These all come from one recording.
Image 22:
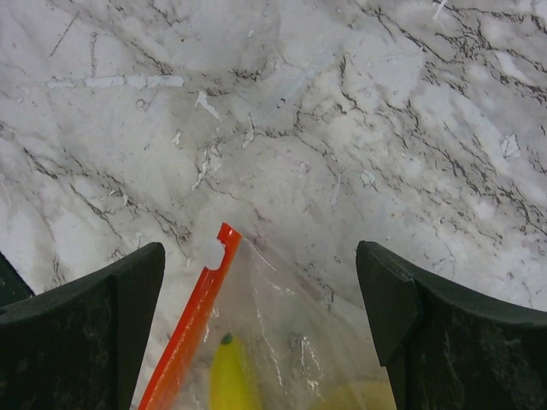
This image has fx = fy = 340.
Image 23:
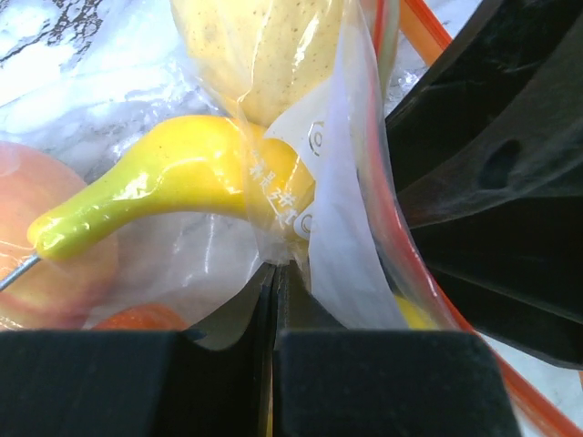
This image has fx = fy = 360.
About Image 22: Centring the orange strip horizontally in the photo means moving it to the right.
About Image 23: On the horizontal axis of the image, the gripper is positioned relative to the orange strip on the left.
